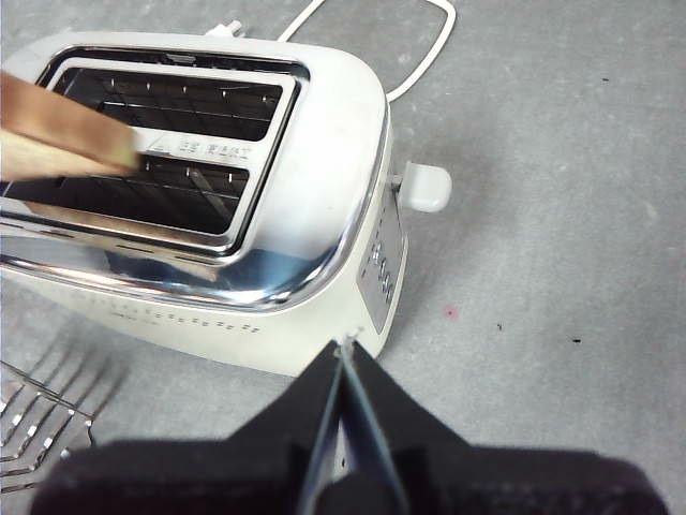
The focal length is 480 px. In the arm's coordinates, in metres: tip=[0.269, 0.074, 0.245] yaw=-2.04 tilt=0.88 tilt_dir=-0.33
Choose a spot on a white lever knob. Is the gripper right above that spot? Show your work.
White lever knob: at (427, 185)
Going straight down, the gripper lands at: (403, 452)
Gap right in the image ≈ 0.027 m
Gap up in the image ≈ 0.123 m
Image right, in the arm's axes = (cos(yaw), sin(yaw)) = (cos(-2.04), sin(-2.04)) = (-0.452, -0.892)
Image up, in the arm's axes = (-sin(yaw), cos(yaw)) = (0.892, -0.452)
Move = gap right × image right + gap up × image up = 0.027 × (-0.452, -0.892) + 0.123 × (0.892, -0.452) = (0.098, -0.080) m
Goal = tip + move = (0.269, 0.074) + (0.098, -0.080) = (0.367, -0.006) m
Distance to move = √(0.098² + (-0.080)²) = 0.127 m
Lined up (within 0.02 m)? 0.127 ≥ 0.02, so no
